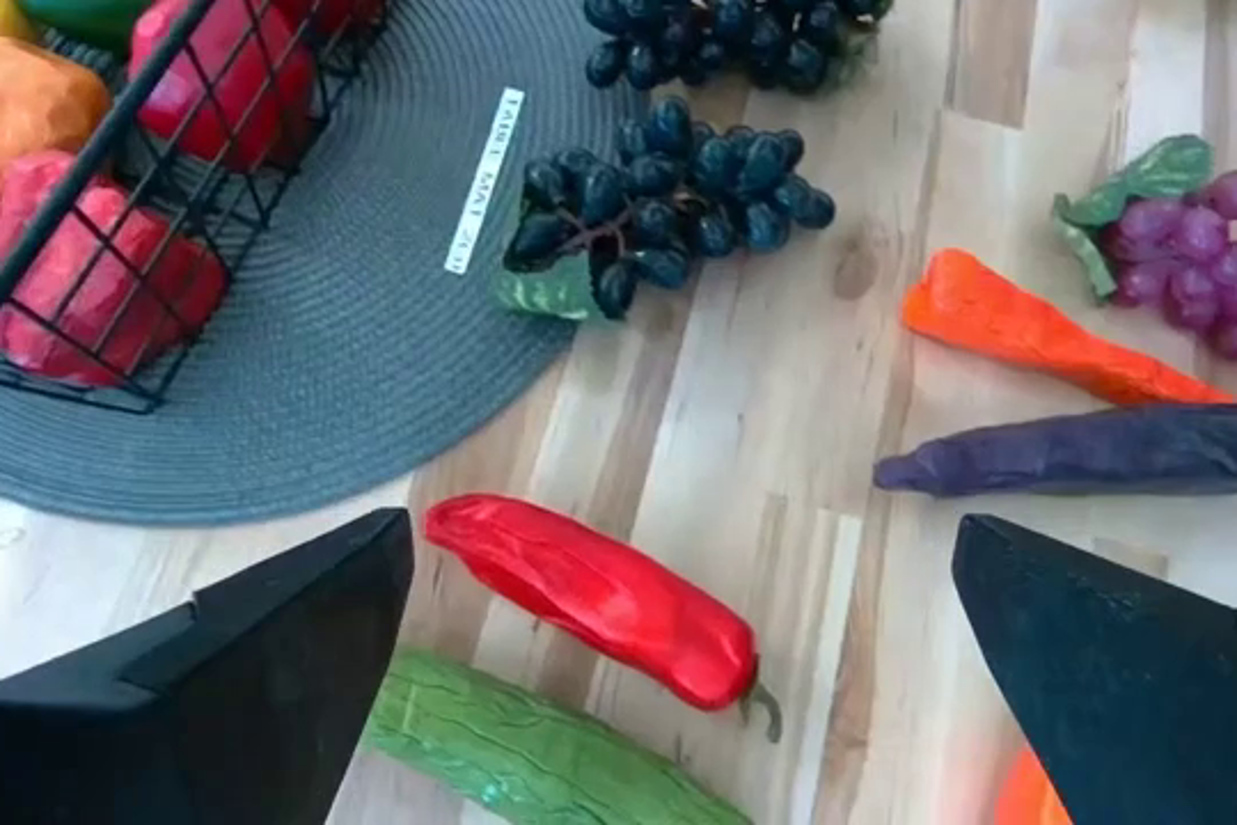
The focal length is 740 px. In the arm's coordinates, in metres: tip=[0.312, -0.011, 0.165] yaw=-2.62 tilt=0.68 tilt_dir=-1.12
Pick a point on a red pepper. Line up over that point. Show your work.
Red pepper: pixel (592, 601)
Going straight down, the gripper lands at: (641, 620)
Error right in the image: about -0.016 m
Error up in the image: about 0.006 m
Image right, in the arm's axes = (cos(yaw), sin(yaw)) = (cos(-2.62), sin(-2.62)) = (-0.867, -0.498)
Image up, in the arm's axes = (-sin(yaw), cos(yaw)) = (0.498, -0.867)
Move = error right * image right + error up * image up = -0.016 * (-0.867, -0.498) + 0.006 * (0.498, -0.867) = (0.017, 0.003) m
New position = tip + move = (0.312, -0.011) + (0.017, 0.003) = (0.329, -0.008) m
Length of the move = sqrt(0.017^2 + 0.003^2) = 0.017 m
Lined up already (within 0.02 m)? 0.017 < 0.02, so yes
